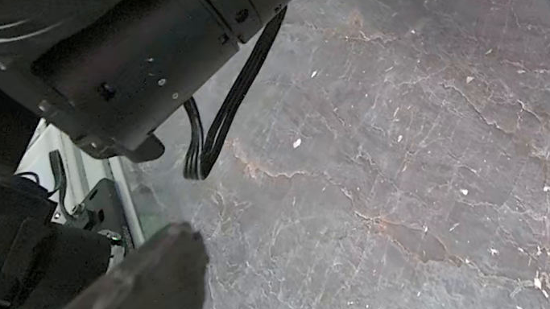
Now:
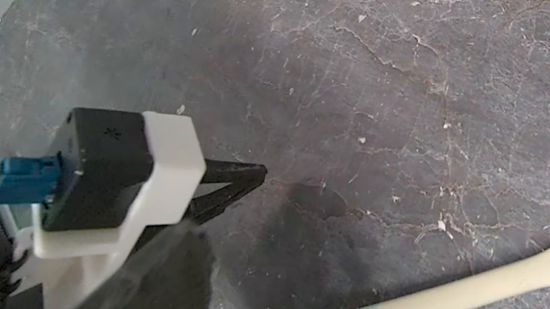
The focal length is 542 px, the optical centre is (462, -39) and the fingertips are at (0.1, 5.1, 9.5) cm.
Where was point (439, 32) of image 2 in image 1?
[542, 100]
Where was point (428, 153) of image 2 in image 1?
[527, 212]
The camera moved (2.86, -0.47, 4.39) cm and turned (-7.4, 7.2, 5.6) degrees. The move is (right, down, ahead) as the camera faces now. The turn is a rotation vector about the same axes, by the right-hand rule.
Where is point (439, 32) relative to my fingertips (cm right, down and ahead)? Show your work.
Same point in image 1: (542, 100)
Lens distortion: small
With the camera's turn undone = (542, 100) rotated by (7.4, -7.2, -5.6) degrees = (482, 21)
Parallax in x = 482 - 439 = 43 px
Pixels from centre = 482 - 462 = 20 px
Depth = (focal length × move right - pixels from centre × move ahead) / parallax = (542 × 2.86 - 20 × 4.39) / 43 = (1550.12 - 87.8) / 43 = 1462.32 / 43 = 34.0 cm
Right of the camera ≈ -1.5 cm
Down from the camera ≈ 4.2 cm
From the fingertips = (right, down, depth) - fingertips = (-1.5, 4.2, 34.0) - (0.1, 5.1, 9.5) = (-1.6, -0.9, 24.5) cm
Between the fingers? no
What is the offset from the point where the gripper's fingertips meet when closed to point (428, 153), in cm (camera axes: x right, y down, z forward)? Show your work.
Same point in image 1: (527, 212)
Lens distortion: small
With the camera's turn undone = (527, 212) rotated by (7.4, -7.2, -5.6) degrees = (477, 126)
Parallax in x = 477 - 428 = 49 px
Pixels from centre = 477 - 462 = 15 px
Depth = (focal length × move right - pixels from centre × move ahead) / parallax = (542 × 2.86 - 15 × 4.39) / 49 = (1550.12 - 65.85) / 49 = 1484.27 / 49 = 30.3 cm
Right of the camera ≈ -1.9 cm
Down from the camera ≈ 10.0 cm
From the fingertips = (right, down, depth) - fingertips = (-1.9, 10.0, 30.3) - (0.1, 5.1, 9.5) = (-2.0, 4.9, 20.8) cm
Between the fingers? no
